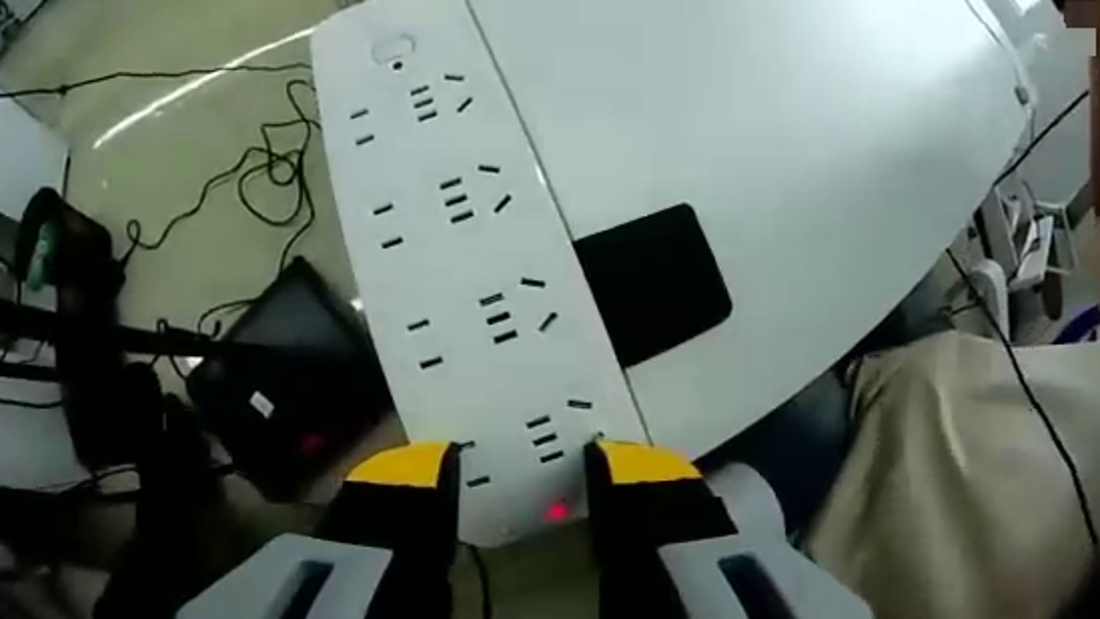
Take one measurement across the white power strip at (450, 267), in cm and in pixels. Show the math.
True span ≈ 7.0 cm
Opposite edges: (365, 301), (561, 223)
Apparent span = √((561 − 365)² + (301 − 223)²) = 211 px
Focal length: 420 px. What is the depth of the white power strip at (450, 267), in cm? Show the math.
Distance = focal length × true span ÷ apparent span = 420 × 7.0 ÷ 211 = 13.9 cm
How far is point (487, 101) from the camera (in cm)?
15.1
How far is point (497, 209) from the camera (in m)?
0.141
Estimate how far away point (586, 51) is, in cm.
17.8
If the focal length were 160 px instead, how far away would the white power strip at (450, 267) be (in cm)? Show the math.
Distance = focal length × true span ÷ apparent span = 160 × 7.0 ÷ 211 = 5.3 cm
